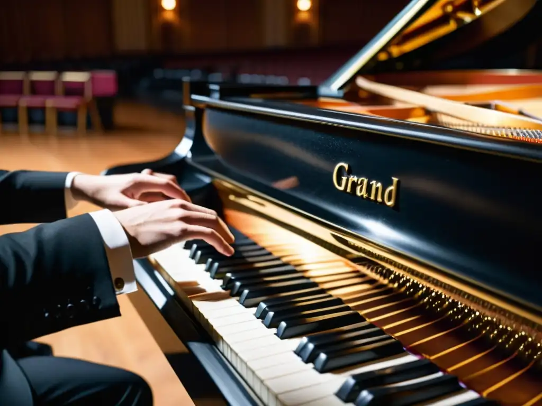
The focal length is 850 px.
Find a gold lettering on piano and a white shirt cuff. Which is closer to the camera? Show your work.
Gold lettering on piano: pixel (364, 185), depth ≈ 91.3 cm
White shirt cuff: pixel (116, 251), depth ≈ 81.4 cm
Compare the depths: 81.4 < 91.3
Closer to the camera: white shirt cuff
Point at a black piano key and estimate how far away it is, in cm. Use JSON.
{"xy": [358, 354], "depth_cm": 78.3}
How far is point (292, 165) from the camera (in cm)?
105.2
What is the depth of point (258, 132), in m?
1.137
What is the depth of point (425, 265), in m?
0.817
